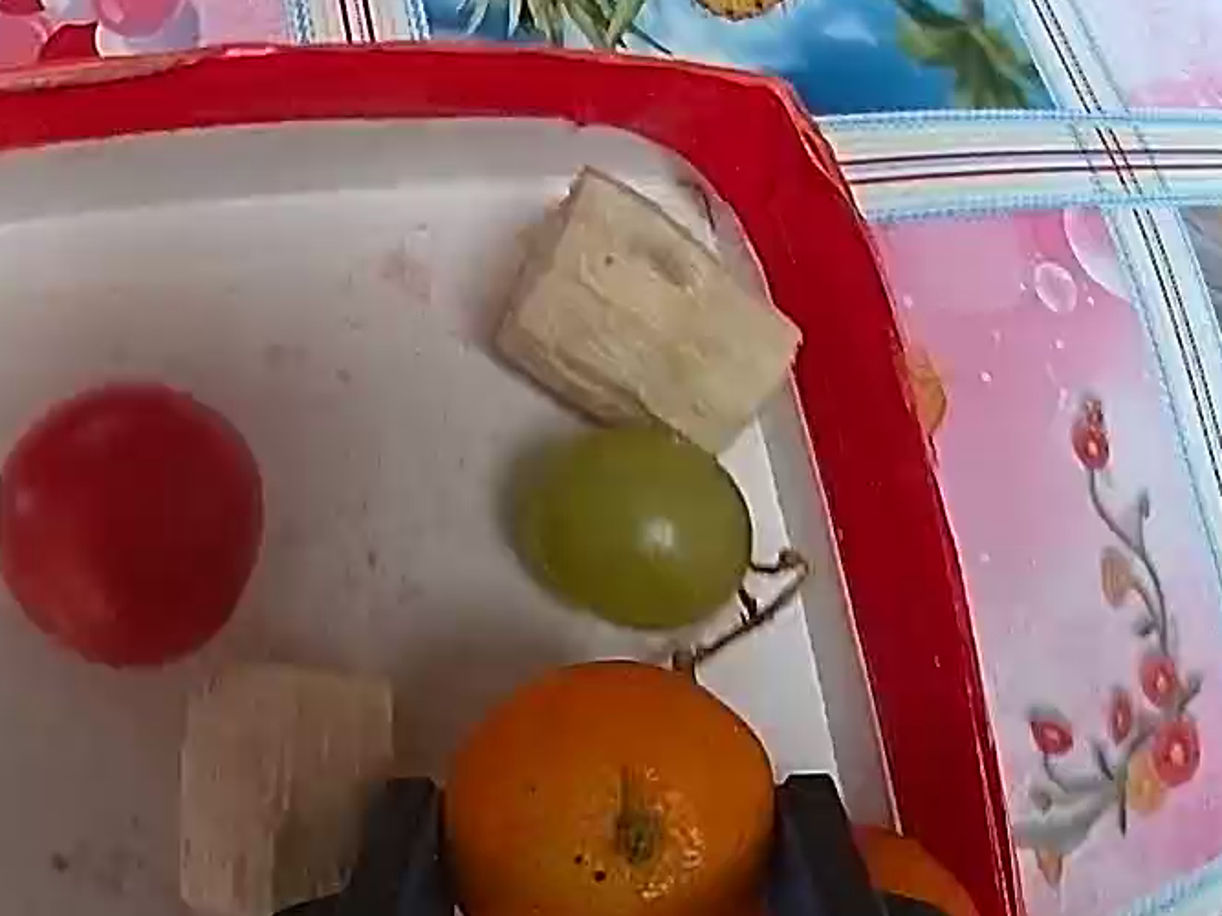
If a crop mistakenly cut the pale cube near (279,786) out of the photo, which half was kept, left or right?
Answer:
Right
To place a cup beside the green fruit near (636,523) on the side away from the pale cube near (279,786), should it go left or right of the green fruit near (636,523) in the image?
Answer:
Right
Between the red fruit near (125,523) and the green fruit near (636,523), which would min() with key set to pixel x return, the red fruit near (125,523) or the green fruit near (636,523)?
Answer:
The red fruit
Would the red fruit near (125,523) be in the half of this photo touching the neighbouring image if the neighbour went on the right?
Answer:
No
